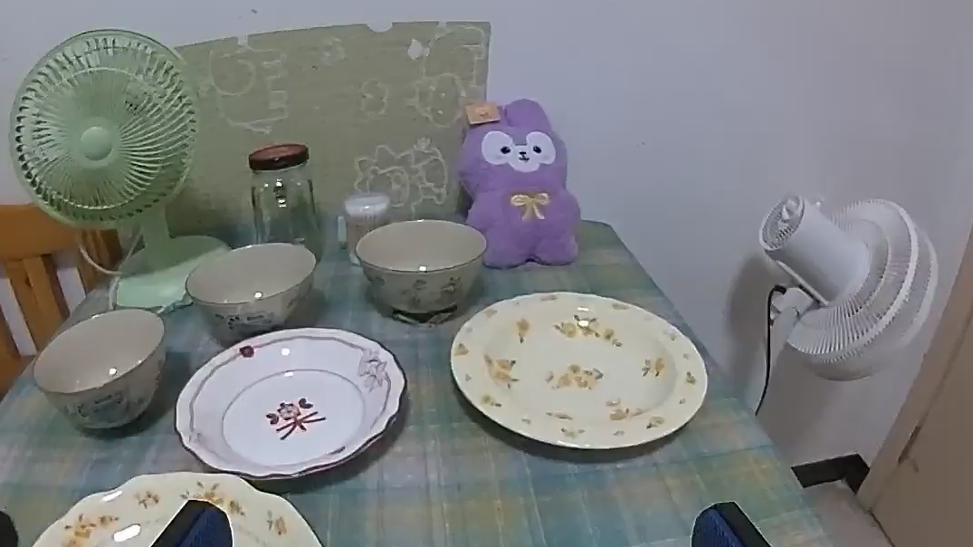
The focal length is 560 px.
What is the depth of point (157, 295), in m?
0.579
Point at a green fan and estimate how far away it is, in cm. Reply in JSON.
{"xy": [104, 117], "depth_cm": 42.1}
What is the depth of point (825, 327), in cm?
67.5
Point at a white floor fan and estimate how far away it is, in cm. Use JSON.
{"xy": [859, 263], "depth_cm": 63.6}
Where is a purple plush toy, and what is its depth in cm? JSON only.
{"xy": [511, 161], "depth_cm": 63.0}
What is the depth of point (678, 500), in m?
0.353
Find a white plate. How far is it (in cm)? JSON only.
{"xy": [567, 369], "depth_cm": 47.0}
